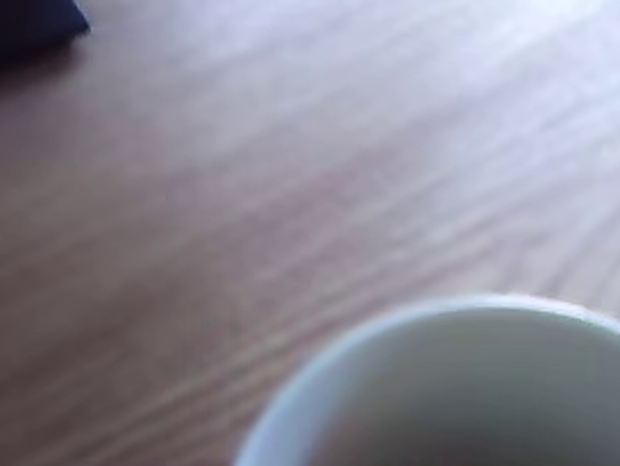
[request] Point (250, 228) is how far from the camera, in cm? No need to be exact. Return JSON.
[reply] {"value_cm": 26}
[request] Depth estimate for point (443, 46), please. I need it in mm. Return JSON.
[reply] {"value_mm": 299}
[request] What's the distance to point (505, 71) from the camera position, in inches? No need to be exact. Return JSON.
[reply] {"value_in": 12}
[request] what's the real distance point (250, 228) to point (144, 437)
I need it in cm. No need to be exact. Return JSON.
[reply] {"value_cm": 6}
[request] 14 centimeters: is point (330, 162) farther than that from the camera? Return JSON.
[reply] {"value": true}
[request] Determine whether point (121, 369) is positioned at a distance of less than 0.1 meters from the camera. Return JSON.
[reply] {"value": false}
